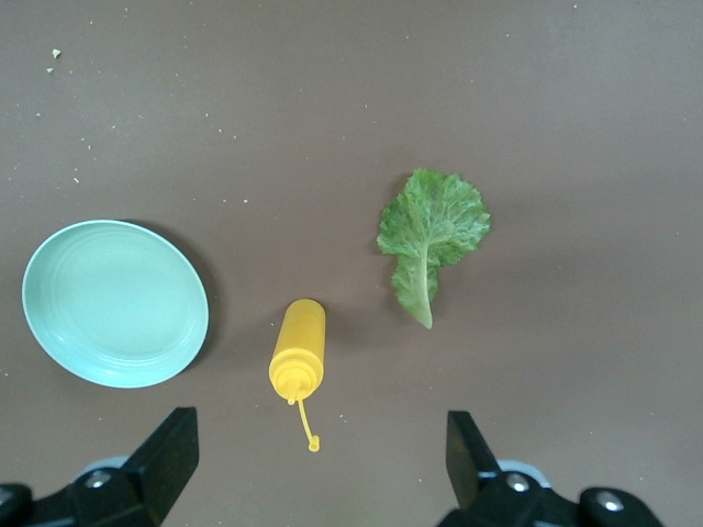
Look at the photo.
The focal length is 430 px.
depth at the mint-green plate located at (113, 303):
484 millimetres
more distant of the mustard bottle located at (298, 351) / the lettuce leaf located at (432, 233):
the lettuce leaf
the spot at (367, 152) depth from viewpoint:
455 millimetres
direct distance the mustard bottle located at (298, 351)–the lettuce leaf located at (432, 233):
199 millimetres
